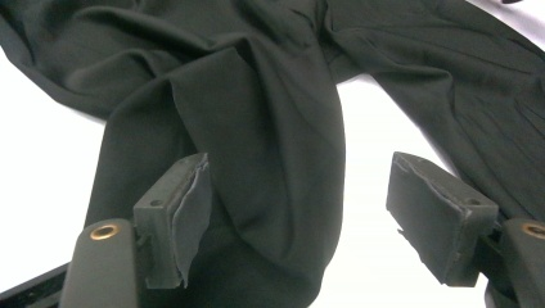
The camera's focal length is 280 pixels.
**Question:** the camera and the black cloth at pixel x=270, y=128 more than 12 in apart? Answer yes or no.
**Answer:** no

**Question:** For this image, determine the depth of pixel x=43, y=240. In inches, please.
**Answer:** 4.5 in

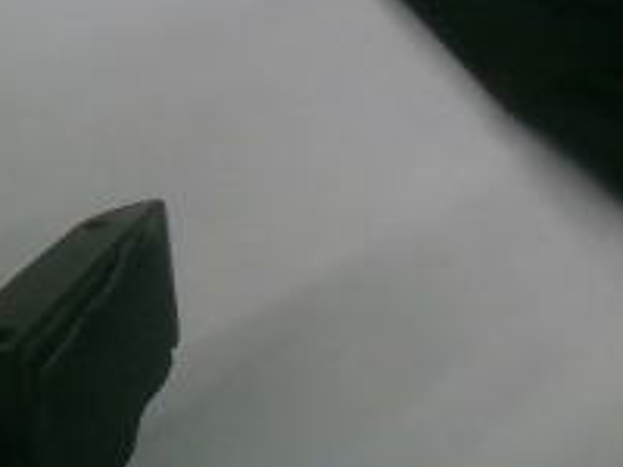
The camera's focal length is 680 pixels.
**Question:** the camera and pixel x=562, y=98 more than 16 in apart? Answer yes or no.
**Answer:** no

**Question:** For this image, determine the depth of pixel x=615, y=203. In inches, please.
**Answer:** 6.1 in

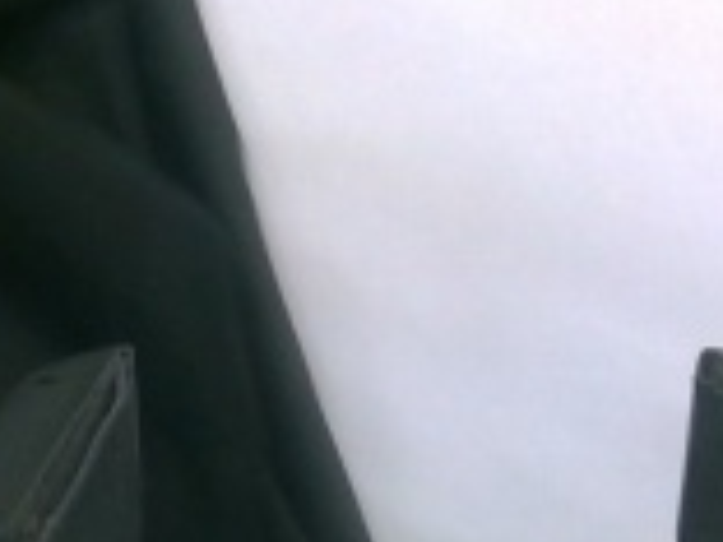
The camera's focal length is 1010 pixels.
**Question:** the camera and pixel x=396, y=136 more than 4.5 in apart? Answer yes or no.
**Answer:** yes

**Question:** For this image, determine the depth of pixel x=539, y=16. In inches, please.
**Answer:** 8.8 in

